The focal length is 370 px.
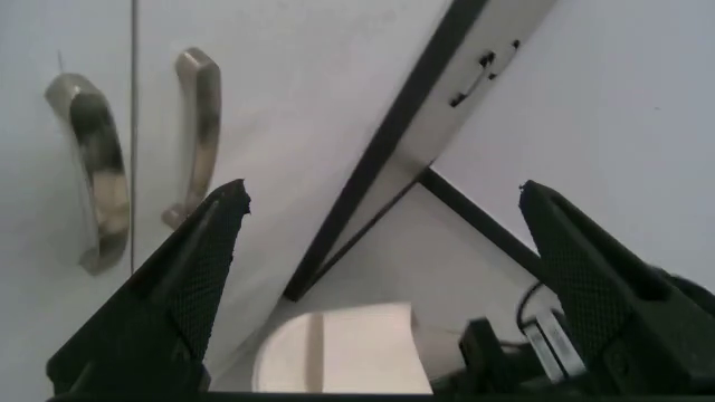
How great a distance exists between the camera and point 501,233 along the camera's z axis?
1.296 meters

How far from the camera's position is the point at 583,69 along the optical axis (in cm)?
107.0

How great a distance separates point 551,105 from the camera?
1.126 meters

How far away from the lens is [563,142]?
1105 mm

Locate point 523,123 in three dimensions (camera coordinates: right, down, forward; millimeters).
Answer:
(529, -264, 1149)

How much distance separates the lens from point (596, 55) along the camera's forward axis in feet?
3.370

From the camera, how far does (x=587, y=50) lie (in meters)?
1.053

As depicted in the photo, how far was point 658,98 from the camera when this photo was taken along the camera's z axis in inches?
35.81

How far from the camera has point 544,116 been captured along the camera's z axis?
1.128 metres

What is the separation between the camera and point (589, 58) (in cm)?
105.0

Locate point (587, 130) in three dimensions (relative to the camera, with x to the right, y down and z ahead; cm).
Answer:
(68.6, -22.8, 107.5)
